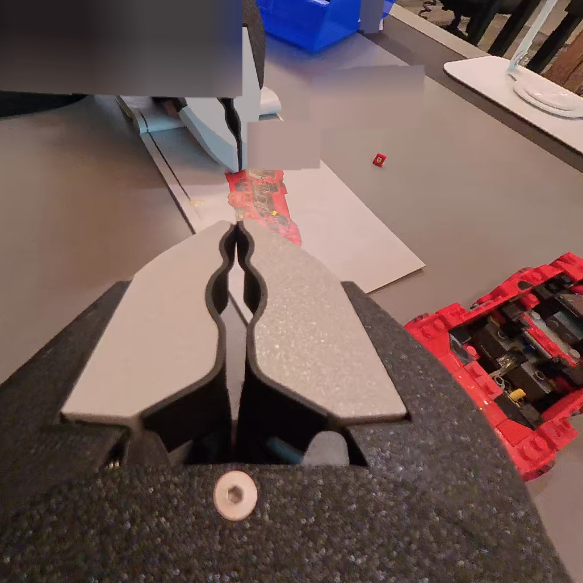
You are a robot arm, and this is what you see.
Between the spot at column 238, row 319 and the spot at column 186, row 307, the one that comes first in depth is the spot at column 186, row 307.
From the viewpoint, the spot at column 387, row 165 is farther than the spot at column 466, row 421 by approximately twenty-three centimetres.
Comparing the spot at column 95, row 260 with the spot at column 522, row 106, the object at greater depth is the spot at column 522, row 106.
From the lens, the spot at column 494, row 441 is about seven centimetres away.
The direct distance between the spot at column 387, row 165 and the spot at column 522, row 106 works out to twenty-seven centimetres.
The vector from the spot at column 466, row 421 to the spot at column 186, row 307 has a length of six centimetres.
